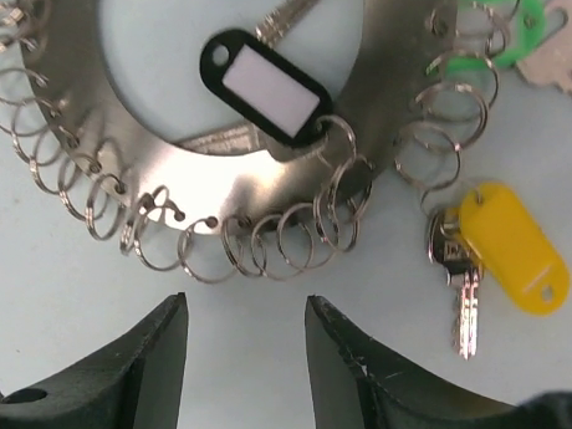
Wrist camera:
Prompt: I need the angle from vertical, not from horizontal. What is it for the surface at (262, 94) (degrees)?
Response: 87

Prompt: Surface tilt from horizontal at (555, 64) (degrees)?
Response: 2

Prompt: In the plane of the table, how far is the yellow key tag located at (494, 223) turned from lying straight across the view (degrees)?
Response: 52

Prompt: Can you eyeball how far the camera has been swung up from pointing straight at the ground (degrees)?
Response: 8

